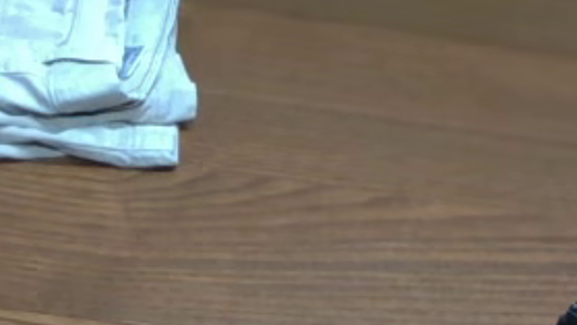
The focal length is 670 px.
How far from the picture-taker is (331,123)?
0.471m

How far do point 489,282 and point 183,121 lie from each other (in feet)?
0.654

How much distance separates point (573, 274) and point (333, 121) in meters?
0.176

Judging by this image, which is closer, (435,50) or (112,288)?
(112,288)

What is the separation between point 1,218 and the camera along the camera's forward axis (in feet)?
1.107

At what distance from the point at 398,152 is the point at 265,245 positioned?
0.452 feet

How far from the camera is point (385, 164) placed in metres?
0.440

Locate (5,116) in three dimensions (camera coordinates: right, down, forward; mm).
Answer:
(-159, -25, 365)

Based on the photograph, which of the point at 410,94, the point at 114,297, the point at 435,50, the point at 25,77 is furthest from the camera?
the point at 435,50

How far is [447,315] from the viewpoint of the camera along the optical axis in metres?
0.344

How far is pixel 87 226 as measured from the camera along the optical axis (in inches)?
13.60

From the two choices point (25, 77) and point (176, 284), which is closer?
point (176, 284)

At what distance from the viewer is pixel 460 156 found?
0.465 meters

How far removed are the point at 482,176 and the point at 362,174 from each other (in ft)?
0.270

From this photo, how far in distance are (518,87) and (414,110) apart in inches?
4.49

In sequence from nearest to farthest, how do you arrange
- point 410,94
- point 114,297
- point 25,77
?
1. point 114,297
2. point 25,77
3. point 410,94

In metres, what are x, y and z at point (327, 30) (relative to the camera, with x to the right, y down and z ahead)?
(0.034, -0.118, 0.593)

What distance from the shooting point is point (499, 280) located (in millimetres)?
372

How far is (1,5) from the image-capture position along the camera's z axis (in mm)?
453

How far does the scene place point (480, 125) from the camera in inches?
19.86

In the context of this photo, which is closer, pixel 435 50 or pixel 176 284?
pixel 176 284

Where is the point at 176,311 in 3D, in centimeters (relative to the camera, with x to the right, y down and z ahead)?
(-5.2, 6.7, 31.3)

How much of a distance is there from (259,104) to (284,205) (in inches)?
4.24
